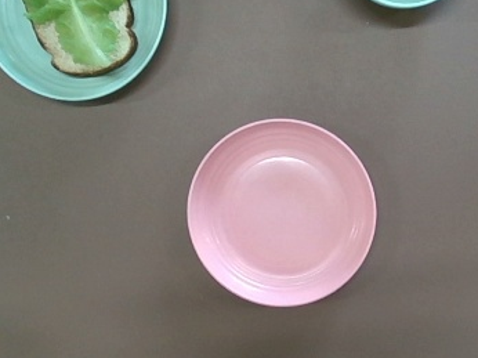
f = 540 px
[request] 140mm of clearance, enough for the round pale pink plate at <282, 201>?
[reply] no
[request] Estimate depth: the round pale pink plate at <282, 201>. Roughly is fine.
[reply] 579mm
